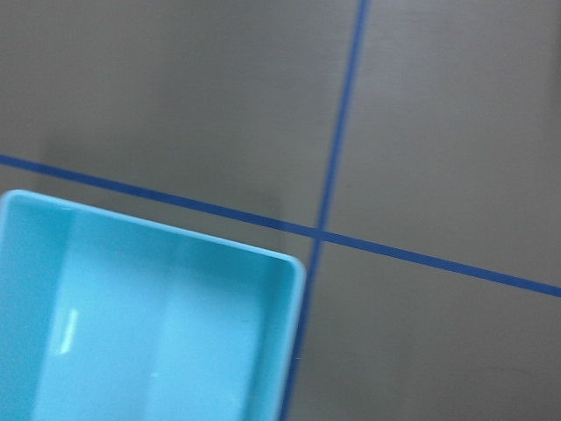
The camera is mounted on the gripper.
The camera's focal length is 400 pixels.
Q1. What's the range from the camera to the spot at (x=35, y=362) in cm? Digits only.
A1. 40.1

Q2. If I'm looking through this camera, how far away is the spot at (x=17, y=123) in cm? Digits only.
A2. 43.0

Q3. What's the distance from my viewpoint to the spot at (x=207, y=160) in cm? Digits only.
A3. 42.3

Q4. does the spot at (x=348, y=373) exceed 90 cm in distance from the camera
Answer yes or no.
A4. no

Q5. Depth estimate for the spot at (x=326, y=155), please. (in cm) Digits only.
A5. 41.7

Q6. From the camera, how far is the spot at (x=245, y=387) in cm? Digits only.
A6. 41.0

Q7. need distance the spot at (x=245, y=387) to the spot at (x=326, y=155)
(in cm) Digits only.
A7. 25.0

Q8. what is distance of the spot at (x=559, y=385) to the camera
(in cm) Digits only.
A8. 41.9

